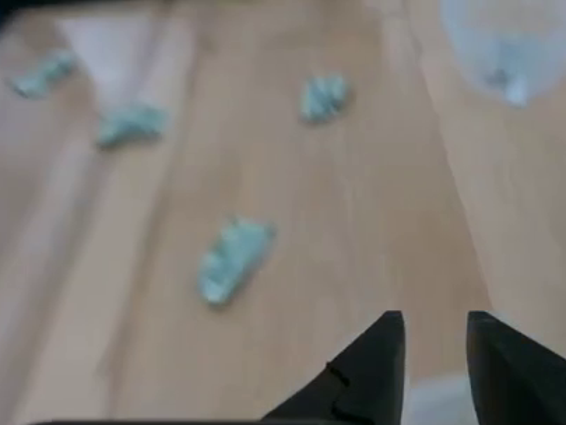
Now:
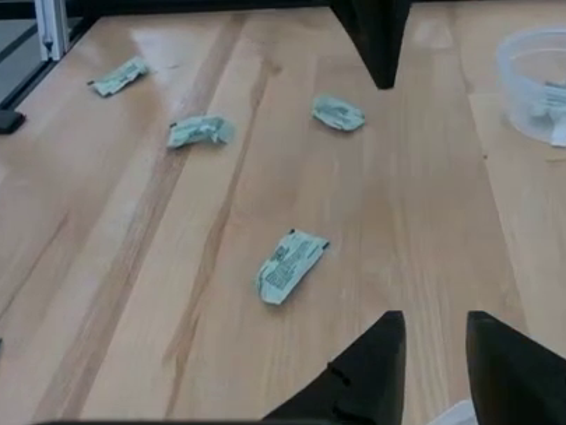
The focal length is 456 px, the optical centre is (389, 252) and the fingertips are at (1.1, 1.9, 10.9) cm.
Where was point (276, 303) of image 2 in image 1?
[220, 300]
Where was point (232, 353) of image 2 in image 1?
[174, 357]
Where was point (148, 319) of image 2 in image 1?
[80, 329]
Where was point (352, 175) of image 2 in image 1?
[296, 155]
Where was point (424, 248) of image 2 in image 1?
[376, 227]
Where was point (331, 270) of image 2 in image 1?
[278, 261]
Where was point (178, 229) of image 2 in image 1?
[110, 231]
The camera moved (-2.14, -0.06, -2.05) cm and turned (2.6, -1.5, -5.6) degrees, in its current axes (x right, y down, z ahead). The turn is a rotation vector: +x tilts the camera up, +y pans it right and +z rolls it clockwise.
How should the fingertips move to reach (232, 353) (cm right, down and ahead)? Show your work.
In image 1: (174, 357)
Lens distortion: small
Without the rotation = (174, 357) rotated by (-2.6, 1.5, 5.6) degrees = (176, 357)
Parallax in x = 176 - 232 = -56 px
Pixels from centre = 176 - 389 = -213 px
Depth = (focal length · move right - pixels from centre · move ahead) / parallax = (456 · (-2.14) - (-213) · (-2.05)) / (-56) = (-975.84 - 436.65) / (-56) = -1412.49 / (-56) = 25.2 cm
Right of the camera = (x - centre x) · depth / focal length = (232 - 389) · 25.2 / 456 = -8.7 cm
Down from the camera = (y - centre y) · depth / focal length = (353 - 252) · 25.2 / 456 = 5.6 cm
From the fingertips = (right, down, depth) - fingertips = (-8.7, 5.6, 25.2) - (1.1, 1.9, 10.9) = (-9.8, 3.7, 14.3) cm
If I closed now, would that point be between the fingertips? no
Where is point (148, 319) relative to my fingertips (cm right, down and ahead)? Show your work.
In image 1: (80, 329)
Lens distortion: small
Without the rotation = (80, 329) rotated by (-2.6, 1.5, 5.6) degrees = (88, 319)
Parallax in x = 88 - 148 = -60 px
Pixels from centre = 88 - 389 = -301 px
Depth = (focal length · move right - pixels from centre · move ahead) / parallax = (456 · (-2.14) - (-301) · (-2.05)) / (-60) = (-975.84 - 617.05) / (-60) = -1592.89 / (-60) = 26.5 cm
Right of the camera = (x - centre x) · depth / focal length = (148 - 389) · 26.5 / 456 = -14.0 cm
Down from the camera = (y - centre y) · depth / focal length = (319 - 252) · 26.5 / 456 = 3.9 cm
From the fingertips = (right, down, depth) - fingertips = (-14.0, 3.9, 26.5) - (1.1, 1.9, 10.9) = (-15.1, 2.0, 15.6) cm
If I closed now, would that point be between the fingertips? no
